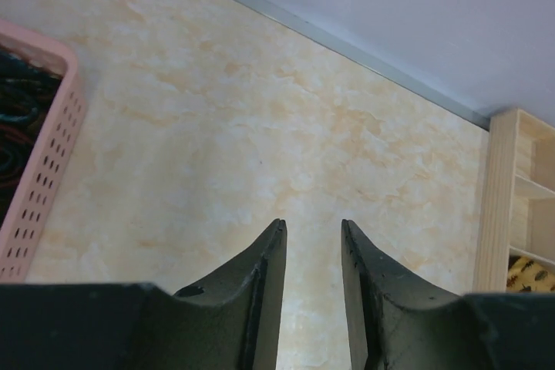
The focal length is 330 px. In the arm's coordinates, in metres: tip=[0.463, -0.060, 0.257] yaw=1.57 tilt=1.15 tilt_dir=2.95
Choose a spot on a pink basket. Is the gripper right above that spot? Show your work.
Pink basket: at (38, 49)
Going straight down, the gripper lands at: (230, 250)
Error right in the picture ≈ -0.169 m
Error up in the picture ≈ 0.147 m
Picture right, in the arm's axes = (cos(yaw), sin(yaw)) = (cos(1.57), sin(1.57)) = (0.001, 1.000)
Picture up, in the arm's axes = (-sin(yaw), cos(yaw)) = (-1.000, 0.001)
Move = error right * picture right + error up * picture up = -0.169 * (0.001, 1.000) + 0.147 * (-1.000, 0.001) = (-0.147, -0.169) m
Target = tip + move = (0.463, -0.060) + (-0.147, -0.169) = (0.316, -0.229) m
Distance to move = sqrt((-0.147)^2 + (-0.169)^2) = 0.224 m
Lined up (within 0.02 m)? 0.224 >= 0.02, so no
